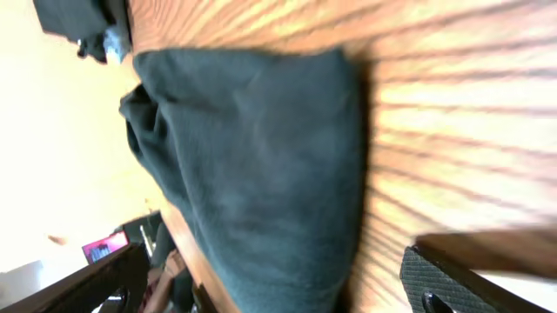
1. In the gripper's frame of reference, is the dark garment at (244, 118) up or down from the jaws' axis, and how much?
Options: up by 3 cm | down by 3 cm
up by 3 cm
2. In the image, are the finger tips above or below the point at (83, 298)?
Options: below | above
above
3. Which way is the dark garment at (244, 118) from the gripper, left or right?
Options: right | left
left
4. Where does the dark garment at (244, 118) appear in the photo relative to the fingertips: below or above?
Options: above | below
above
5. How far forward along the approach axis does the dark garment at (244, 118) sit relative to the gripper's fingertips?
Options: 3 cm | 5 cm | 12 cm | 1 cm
5 cm
